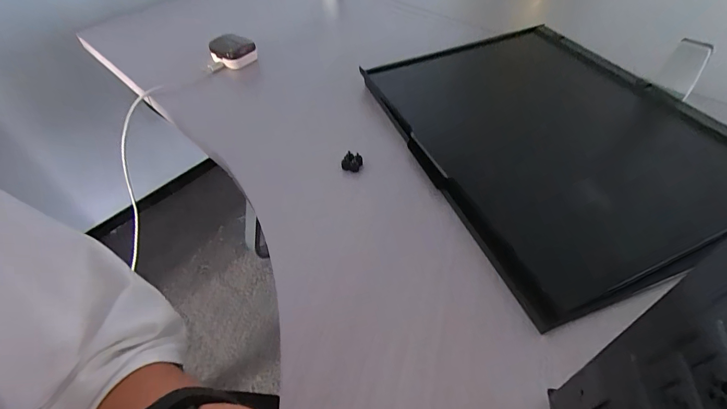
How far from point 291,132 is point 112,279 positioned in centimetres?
43.9

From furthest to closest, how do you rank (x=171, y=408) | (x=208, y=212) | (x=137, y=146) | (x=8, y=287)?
1. (x=208, y=212)
2. (x=137, y=146)
3. (x=8, y=287)
4. (x=171, y=408)

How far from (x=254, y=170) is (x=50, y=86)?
63.4 cm

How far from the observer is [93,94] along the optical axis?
3.071 feet

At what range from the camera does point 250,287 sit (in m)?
1.145

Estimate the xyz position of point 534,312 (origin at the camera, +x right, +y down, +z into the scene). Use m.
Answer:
(0.130, 0.082, 0.288)

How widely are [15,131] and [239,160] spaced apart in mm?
747

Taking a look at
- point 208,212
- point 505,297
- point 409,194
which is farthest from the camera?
point 208,212

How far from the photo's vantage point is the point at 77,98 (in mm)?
956

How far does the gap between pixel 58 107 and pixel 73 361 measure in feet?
3.337

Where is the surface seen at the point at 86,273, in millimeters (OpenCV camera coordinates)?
(-203, 50, 278)

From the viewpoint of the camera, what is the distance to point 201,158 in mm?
1328

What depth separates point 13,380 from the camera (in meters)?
0.216

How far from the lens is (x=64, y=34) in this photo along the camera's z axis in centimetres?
85.9

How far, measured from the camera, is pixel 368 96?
0.529 meters

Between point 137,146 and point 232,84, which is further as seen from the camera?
point 137,146

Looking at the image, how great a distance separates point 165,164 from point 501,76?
3.980ft

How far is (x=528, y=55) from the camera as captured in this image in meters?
0.545

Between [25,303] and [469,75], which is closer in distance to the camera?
[25,303]

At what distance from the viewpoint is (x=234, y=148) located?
29.92 inches

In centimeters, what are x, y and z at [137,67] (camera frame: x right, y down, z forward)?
(-69.7, -42.3, 117.1)

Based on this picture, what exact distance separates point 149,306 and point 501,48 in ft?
1.767
